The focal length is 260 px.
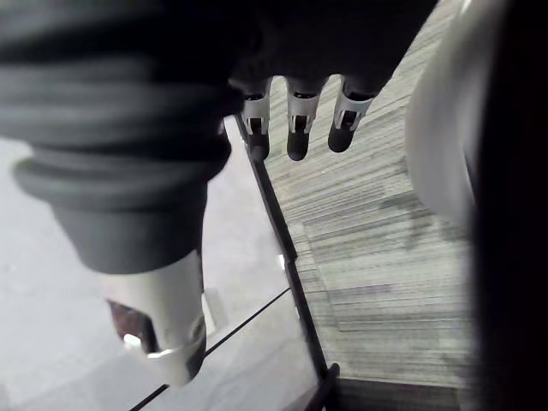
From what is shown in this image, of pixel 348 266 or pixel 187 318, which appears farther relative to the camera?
pixel 348 266

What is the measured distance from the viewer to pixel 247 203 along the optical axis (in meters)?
0.663

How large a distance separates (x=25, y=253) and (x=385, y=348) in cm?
72.5

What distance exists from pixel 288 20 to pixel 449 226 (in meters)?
0.601

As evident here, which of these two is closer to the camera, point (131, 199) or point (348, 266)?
point (131, 199)

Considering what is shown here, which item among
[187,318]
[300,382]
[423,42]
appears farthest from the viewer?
[300,382]

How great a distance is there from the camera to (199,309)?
6.4 cm

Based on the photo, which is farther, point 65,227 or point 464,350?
point 464,350

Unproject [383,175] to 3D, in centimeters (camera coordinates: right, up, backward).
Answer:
(26.0, 8.8, -57.3)

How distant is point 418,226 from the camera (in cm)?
55.1

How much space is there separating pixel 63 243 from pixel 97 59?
1.277 ft

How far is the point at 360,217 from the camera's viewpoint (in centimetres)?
61.5

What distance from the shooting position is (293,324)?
2.223 feet

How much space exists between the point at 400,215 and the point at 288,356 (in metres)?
0.429

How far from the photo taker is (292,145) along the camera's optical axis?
0.194 meters

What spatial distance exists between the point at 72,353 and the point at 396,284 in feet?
1.997

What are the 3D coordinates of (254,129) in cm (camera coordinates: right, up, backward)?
(-0.6, 4.3, -12.8)

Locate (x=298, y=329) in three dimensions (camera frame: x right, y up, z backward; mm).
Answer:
(85, -308, -691)

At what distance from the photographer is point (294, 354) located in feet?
2.125

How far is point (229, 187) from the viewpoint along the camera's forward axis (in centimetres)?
62.3

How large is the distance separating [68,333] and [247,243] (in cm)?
37.2

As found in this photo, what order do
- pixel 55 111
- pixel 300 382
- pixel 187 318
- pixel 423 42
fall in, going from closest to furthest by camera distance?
pixel 55 111
pixel 187 318
pixel 423 42
pixel 300 382

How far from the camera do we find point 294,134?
0.598ft
